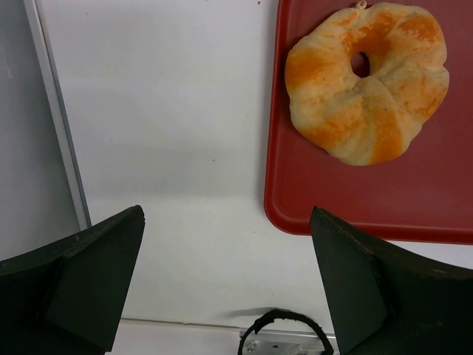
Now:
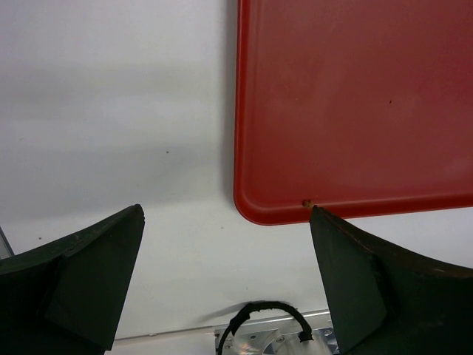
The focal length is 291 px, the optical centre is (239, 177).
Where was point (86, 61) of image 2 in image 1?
[162, 85]
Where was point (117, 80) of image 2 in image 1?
[182, 100]
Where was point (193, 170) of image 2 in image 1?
[233, 177]
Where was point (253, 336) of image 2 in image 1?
[275, 346]
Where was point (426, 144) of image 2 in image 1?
[458, 175]
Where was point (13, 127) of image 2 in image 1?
[107, 130]
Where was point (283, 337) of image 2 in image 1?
[305, 352]
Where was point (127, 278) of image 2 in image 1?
on the gripper
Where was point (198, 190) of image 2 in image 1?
[236, 195]
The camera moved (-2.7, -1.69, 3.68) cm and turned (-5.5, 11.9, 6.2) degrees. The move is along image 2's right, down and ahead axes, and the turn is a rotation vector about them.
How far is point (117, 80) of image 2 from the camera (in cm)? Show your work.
Match in image 1: (182, 100)
Lens distortion: small
Corrected for the turn = (182, 100) rotated by (5.5, -11.9, -6.2) degrees = (102, 73)
Disparity in x = 102 − 117 = -15 px
Pixels from centre = 102 − 239 = -137 px
Depth = (focal length × move right − pixels from centre × move ahead) ÷ disparity = (291 × (-2.7) − (-137) × 3.68) ÷ (-15) = (-785.7 − (-504.16)) ÷ (-15) = -281.54 ÷ (-15) = 18.8 cm
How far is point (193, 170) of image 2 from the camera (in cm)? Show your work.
Match in image 1: (233, 177)
Lens distortion: small
Corrected for the turn = (233, 177) rotated by (5.5, -11.9, -6.2) degrees = (170, 153)
Disparity in x = 170 − 193 = -23 px
Pixels from centre = 170 − 239 = -69 px
Depth = (focal length × move right − pixels from centre × move ahead) ÷ disparity = (291 × (-2.7) − (-69) × 3.68) ÷ (-23) = (-785.7 − (-253.92)) ÷ (-23) = -531.78 ÷ (-23) = 23.1 cm
